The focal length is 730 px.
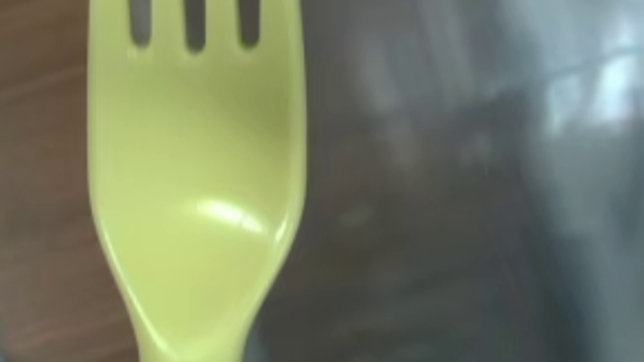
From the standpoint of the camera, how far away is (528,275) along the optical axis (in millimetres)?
309

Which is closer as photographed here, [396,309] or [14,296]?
[14,296]

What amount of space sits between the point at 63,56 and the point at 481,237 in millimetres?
180

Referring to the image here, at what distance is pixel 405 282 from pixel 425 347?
0.087 ft

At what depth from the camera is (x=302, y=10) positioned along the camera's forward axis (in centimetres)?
29.1

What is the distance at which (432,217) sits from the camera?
0.30 metres

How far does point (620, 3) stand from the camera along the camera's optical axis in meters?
0.32

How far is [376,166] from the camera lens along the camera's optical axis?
29.6 centimetres

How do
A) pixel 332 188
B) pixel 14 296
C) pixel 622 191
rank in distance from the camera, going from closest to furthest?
1. pixel 14 296
2. pixel 332 188
3. pixel 622 191

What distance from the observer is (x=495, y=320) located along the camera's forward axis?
0.30 metres

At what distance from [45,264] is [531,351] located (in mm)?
194

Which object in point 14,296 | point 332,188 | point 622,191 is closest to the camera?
point 14,296

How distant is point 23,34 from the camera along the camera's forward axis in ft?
0.87

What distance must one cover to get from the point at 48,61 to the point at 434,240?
0.551 feet

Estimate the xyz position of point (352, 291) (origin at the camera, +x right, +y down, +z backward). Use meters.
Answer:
(0.010, 0.043, -0.292)

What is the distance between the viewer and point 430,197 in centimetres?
30.1

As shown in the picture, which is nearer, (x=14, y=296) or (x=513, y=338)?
(x=14, y=296)

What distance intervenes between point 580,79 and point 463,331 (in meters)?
0.11

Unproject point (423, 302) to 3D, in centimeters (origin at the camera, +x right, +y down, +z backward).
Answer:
(3.8, 4.8, -29.9)

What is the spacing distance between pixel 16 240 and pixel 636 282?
248mm

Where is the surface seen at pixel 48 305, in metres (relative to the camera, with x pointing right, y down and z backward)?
(-0.104, 0.047, -0.264)

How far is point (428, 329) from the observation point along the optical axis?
299 mm
